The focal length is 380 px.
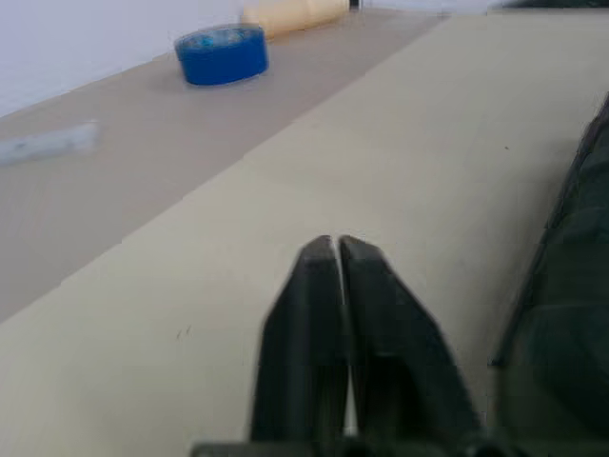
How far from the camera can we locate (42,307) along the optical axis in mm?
200

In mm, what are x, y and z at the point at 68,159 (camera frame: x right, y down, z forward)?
(-225, -66, 354)

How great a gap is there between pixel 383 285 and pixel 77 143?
0.41m

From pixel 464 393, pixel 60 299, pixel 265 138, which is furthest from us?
pixel 265 138

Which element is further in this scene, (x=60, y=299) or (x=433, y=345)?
(x=60, y=299)

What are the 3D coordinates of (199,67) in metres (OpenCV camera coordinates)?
(-0.130, -0.198, 0.457)

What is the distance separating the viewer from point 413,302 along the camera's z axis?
0.07 meters

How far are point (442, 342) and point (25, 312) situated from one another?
0.722 ft

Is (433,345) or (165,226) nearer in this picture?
(433,345)

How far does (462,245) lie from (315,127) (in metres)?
0.20

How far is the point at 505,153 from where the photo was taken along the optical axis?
0.884 feet

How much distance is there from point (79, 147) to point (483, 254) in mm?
379

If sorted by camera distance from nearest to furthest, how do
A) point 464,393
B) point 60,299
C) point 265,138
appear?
point 464,393 → point 60,299 → point 265,138

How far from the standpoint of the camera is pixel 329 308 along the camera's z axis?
0.07m

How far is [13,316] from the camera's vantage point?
0.20 m

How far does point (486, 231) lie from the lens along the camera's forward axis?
0.19 meters

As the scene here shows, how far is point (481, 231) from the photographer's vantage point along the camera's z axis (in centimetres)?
19.4

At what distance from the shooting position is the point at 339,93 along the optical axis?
1.350 feet

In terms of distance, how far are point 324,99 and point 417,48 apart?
0.701 feet

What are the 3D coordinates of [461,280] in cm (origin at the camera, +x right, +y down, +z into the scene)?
(7.0, 2.3, 16.7)

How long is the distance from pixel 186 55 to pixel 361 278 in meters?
0.47

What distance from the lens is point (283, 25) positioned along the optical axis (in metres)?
0.58
